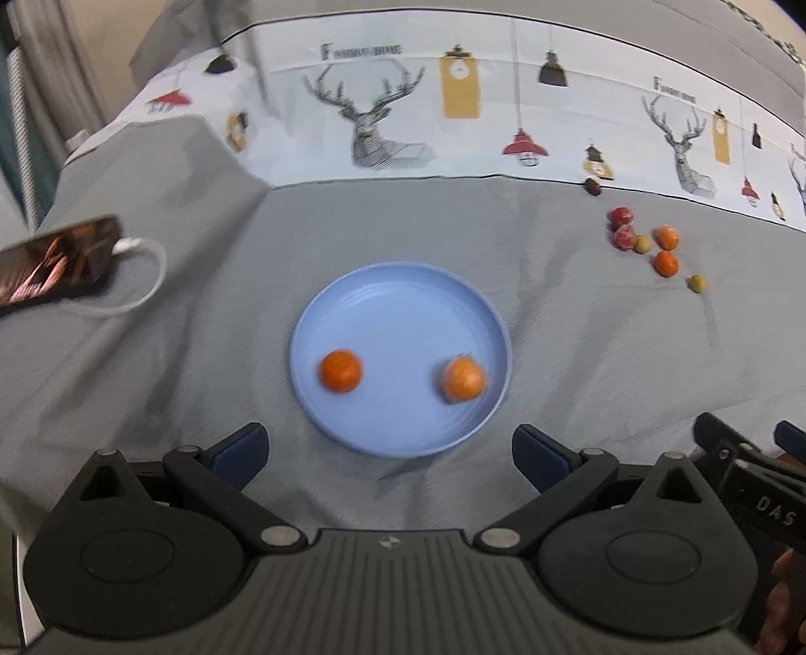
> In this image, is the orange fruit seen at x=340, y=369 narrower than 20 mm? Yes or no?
no
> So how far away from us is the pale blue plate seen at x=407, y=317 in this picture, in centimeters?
38.3
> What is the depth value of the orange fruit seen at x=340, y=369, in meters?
0.325
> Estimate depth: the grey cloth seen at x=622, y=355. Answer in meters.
0.358
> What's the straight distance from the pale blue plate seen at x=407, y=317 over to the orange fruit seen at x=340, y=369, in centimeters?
9.7
